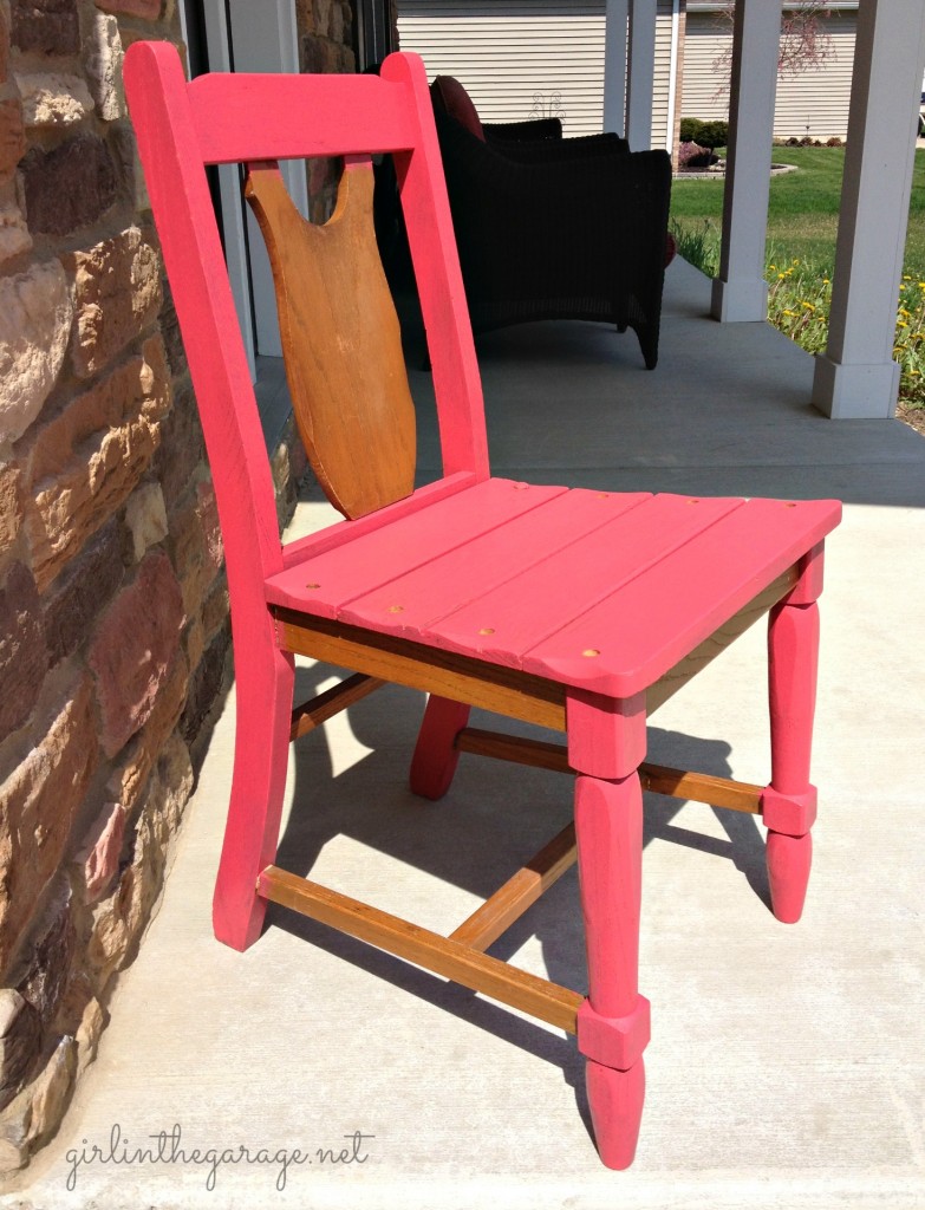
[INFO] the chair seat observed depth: 1.70m
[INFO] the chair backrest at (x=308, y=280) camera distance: 1.81m
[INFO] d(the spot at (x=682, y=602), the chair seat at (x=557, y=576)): 0.14m
